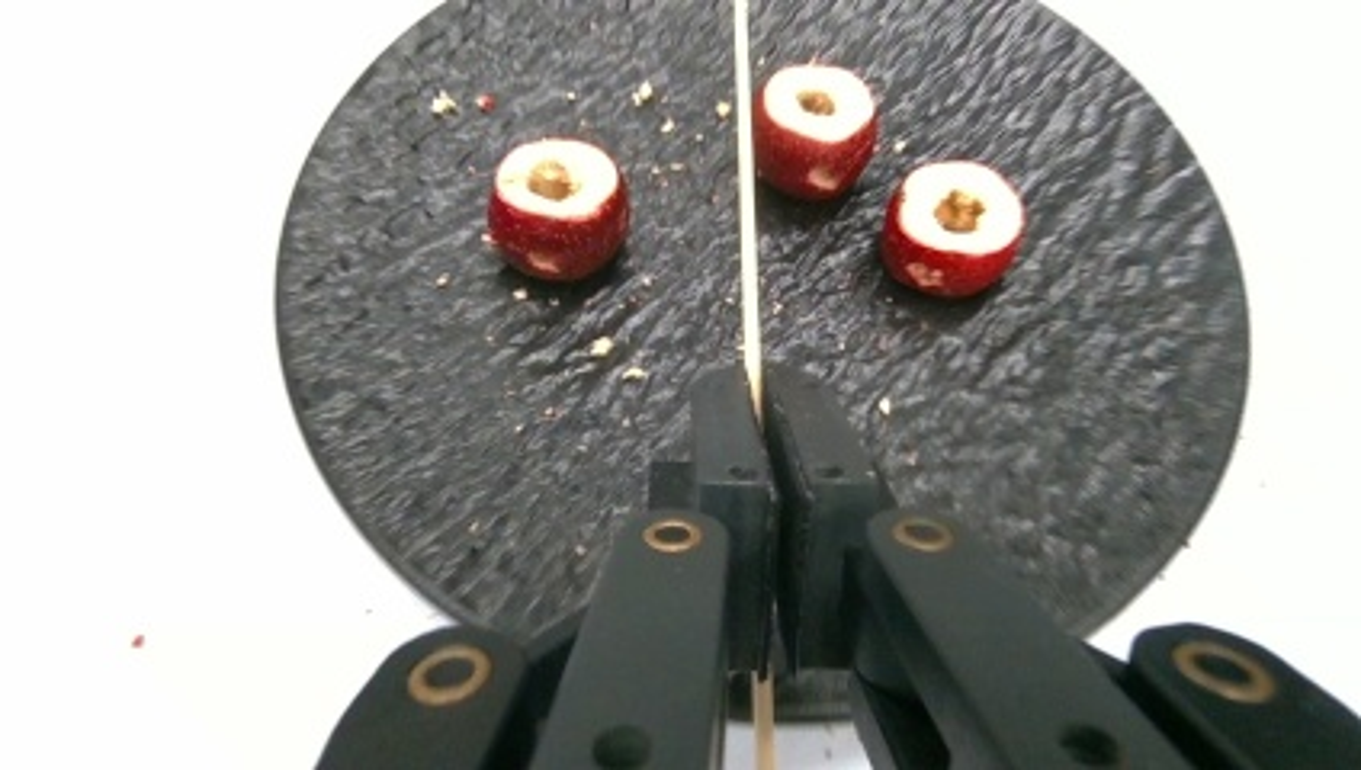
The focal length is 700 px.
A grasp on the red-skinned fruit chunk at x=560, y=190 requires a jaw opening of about 29 mm.
